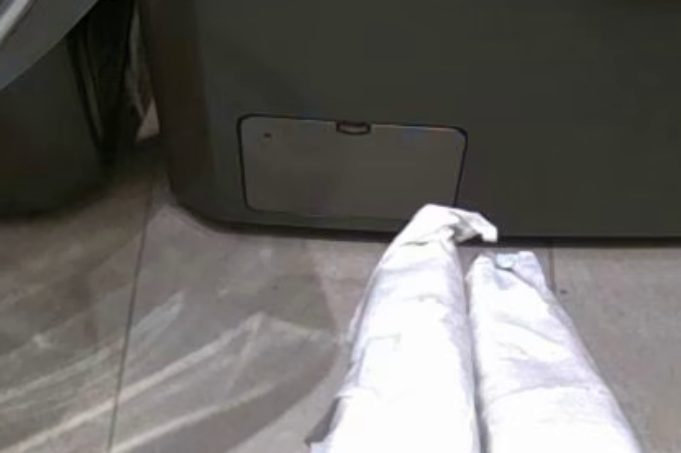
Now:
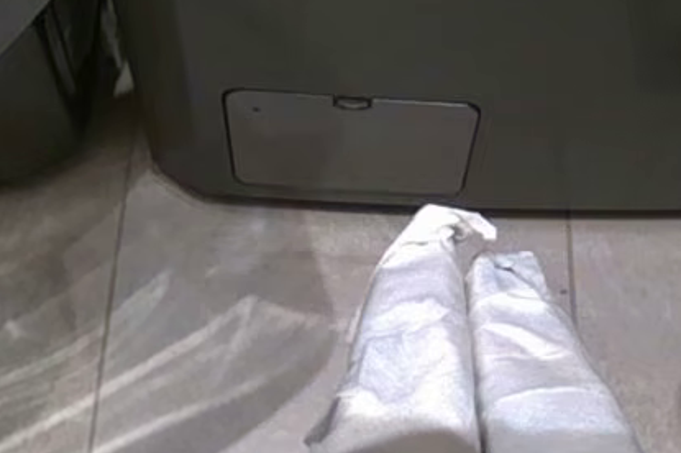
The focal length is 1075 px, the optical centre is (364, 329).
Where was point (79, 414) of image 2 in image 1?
[99, 416]
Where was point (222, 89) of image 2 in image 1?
[237, 115]
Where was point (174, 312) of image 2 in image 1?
[189, 327]
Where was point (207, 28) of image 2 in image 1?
[226, 56]
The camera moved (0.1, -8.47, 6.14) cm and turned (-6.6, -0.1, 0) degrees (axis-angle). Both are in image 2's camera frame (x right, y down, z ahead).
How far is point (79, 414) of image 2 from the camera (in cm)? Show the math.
Same point in image 1: (99, 416)
Lens distortion: small
Without the rotation = (99, 416) rotated by (6.6, 0.1, 0) degrees = (102, 292)
Parallax in y = 292 - 414 = -122 px
Pixels from centre = 292 - 329 = -37 px
Depth = (focal length × move down - pixels from centre × move ahead) / parallax = (1075 × (-8.47) - (-37) × 6.14) / (-122) = (-9105.25 - (-227.18)) / (-122) = -8878.07 / (-122) = 72.8 cm
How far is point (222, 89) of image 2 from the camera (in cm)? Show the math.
Same point in image 1: (237, 115)
Lens distortion: small
Without the rotation = (237, 115) rotated by (6.6, 0.1, 0) degrees = (235, -17)
Parallax in y = -17 - 89 = -106 px
Pixels from centre = -17 - 329 = -346 px
Depth = (focal length × move down - pixels from centre × move ahead) / parallax = (1075 × (-8.47) - (-346) × 6.14) / (-106) = (-9105.25 - (-2124.44)) / (-106) = -6980.81 / (-106) = 65.9 cm
